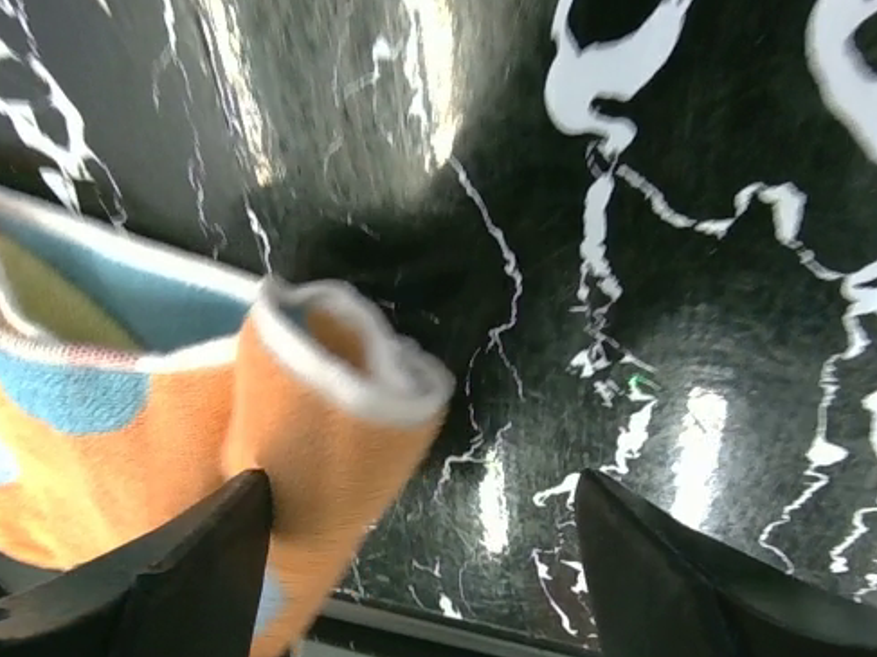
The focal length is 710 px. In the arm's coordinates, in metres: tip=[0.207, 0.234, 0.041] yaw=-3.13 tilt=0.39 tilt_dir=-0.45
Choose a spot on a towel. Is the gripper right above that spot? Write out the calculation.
Towel: pixel (89, 371)
Going straight down, the gripper lands at: (469, 394)
Gap right in the picture ≈ -0.083 m
Gap up in the picture ≈ 0.010 m
Picture right, in the arm's axes = (cos(yaw), sin(yaw)) = (cos(-3.13), sin(-3.13)) = (-1.000, -0.012)
Picture up, in the arm's axes = (-sin(yaw), cos(yaw)) = (0.012, -1.000)
Move = gap right × picture right + gap up × picture up = -0.083 × (-1.000, -0.012) + 0.010 × (0.012, -1.000) = (0.083, -0.009) m
Goal = tip + move = (0.207, 0.234) + (0.083, -0.009) = (0.290, 0.225) m
Distance to move = √(0.083² + (-0.009)²) = 0.083 m
Lined up (within 0.02 m)? 0.083 ≥ 0.02, so no
